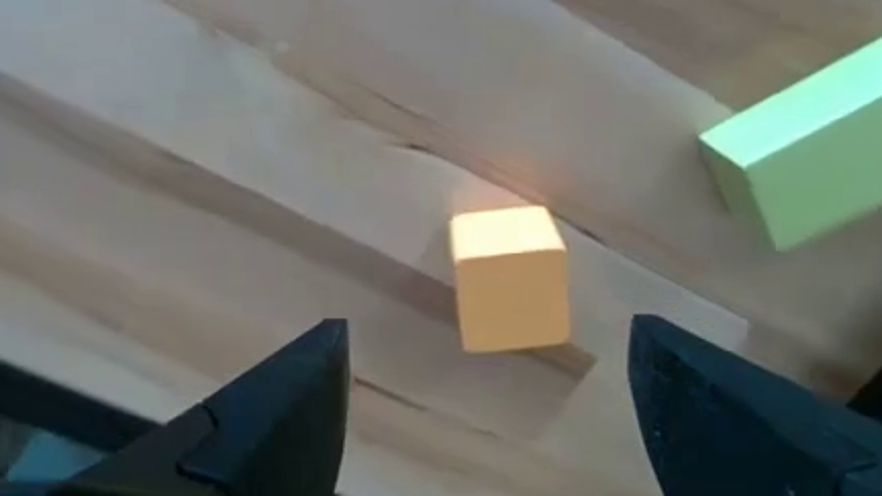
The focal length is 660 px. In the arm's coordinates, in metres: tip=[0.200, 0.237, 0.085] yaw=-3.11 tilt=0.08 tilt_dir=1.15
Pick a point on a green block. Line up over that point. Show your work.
Green block: at (854, 137)
Spot straight below the gripper: (483, 161)
Error right in the picture ≈ 0.091 m
Error up in the picture ≈ 0.015 m
Picture right, in the arm's axes = (cos(yaw), sin(yaw)) = (cos(-3.11), sin(-3.11)) = (-1.000, -0.032)
Picture up, in the arm's axes = (-sin(yaw), cos(yaw)) = (0.032, -1.000)
Move = error right · picture right + error up · picture up = 0.091 · (-1.000, -0.032) + 0.015 · (0.032, -1.000) = (-0.091, -0.018) m
Goal = tip + move = (0.200, 0.237) + (-0.091, -0.018) = (0.109, 0.219) m
Distance to move = √((-0.091)² + (-0.018)²) = 0.093 m
Already lined up (within 0.02 m)? 0.093 ≥ 0.02, so no
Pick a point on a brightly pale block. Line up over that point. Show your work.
Brightly pale block: at (509, 248)
Spot straight below the gripper: (483, 161)
Error right in the picture ≈ 0.007 m
Error up in the picture ≈ -0.014 m
Picture right, in the arm's axes = (cos(yaw), sin(yaw)) = (cos(-3.11), sin(-3.11)) = (-1.000, -0.032)
Picture up, in the arm's axes = (-sin(yaw), cos(yaw)) = (0.032, -1.000)
Move = error right · picture right + error up · picture up = 0.007 · (-1.000, -0.032) + (-0.014) · (0.032, -1.000) = (-0.007, 0.014) m
Goal = tip + move = (0.200, 0.237) + (-0.007, 0.014) = (0.193, 0.251) m
Distance to move = √((-0.007)² + 0.014²) = 0.016 m
Already lined up (within 0.02 m)? 0.016 < 0.02, so yes
